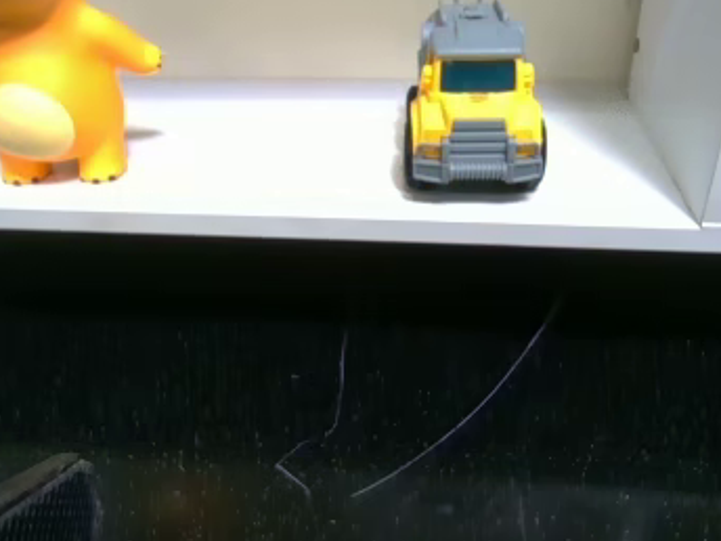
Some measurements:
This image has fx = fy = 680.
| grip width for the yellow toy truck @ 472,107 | 5.5 cm |
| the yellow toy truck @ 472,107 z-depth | 28.5 cm |
